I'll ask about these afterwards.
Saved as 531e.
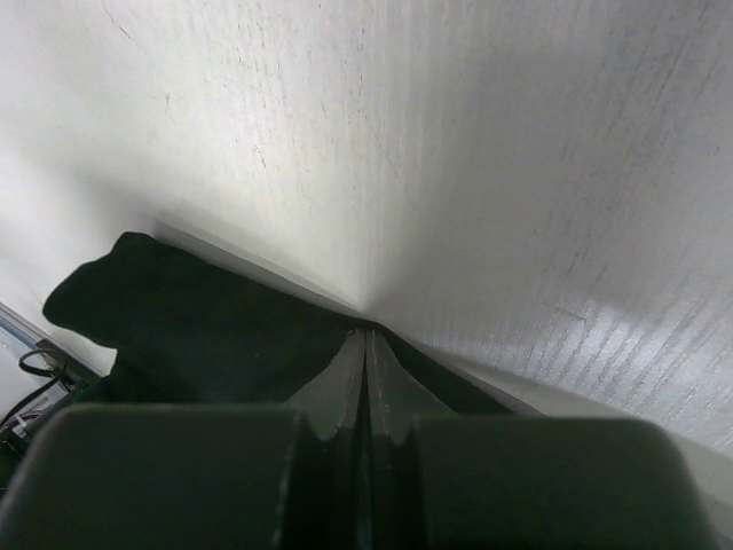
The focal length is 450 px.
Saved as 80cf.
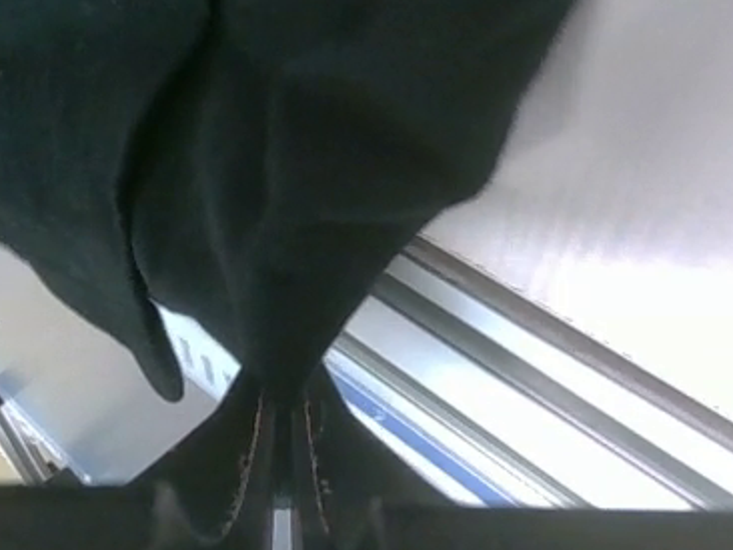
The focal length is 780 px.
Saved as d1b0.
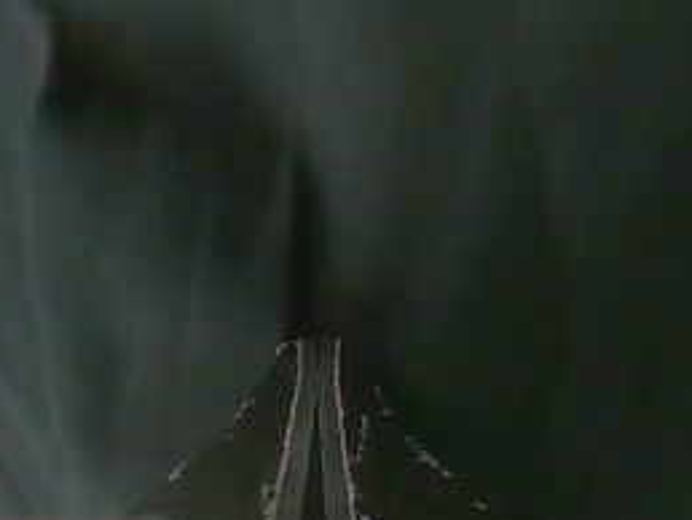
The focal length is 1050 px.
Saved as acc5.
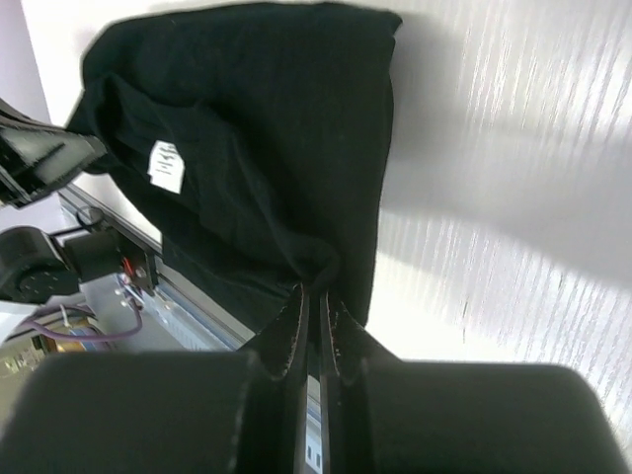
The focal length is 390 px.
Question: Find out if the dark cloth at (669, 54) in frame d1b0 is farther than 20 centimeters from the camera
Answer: no

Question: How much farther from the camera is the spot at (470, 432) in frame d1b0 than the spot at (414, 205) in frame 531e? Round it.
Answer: 3 centimeters

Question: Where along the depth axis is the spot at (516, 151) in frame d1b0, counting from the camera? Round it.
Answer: 13 centimeters

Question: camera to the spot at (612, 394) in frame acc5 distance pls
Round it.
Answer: 15 centimeters

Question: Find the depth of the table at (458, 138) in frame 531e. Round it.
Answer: 10 centimeters

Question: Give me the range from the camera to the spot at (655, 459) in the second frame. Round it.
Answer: 16 centimeters

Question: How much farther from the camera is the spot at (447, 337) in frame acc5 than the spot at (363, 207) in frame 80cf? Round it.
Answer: 6 centimeters

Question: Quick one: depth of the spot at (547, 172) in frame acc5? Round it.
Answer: 15 centimeters

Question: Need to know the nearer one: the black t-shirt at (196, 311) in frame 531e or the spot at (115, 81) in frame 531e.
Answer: the spot at (115, 81) in frame 531e

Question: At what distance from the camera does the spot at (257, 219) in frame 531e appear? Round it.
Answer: 15 centimeters

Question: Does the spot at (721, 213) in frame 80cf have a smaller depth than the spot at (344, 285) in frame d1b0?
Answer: yes

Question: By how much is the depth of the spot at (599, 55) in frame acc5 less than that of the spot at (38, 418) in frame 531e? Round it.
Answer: 27 centimeters

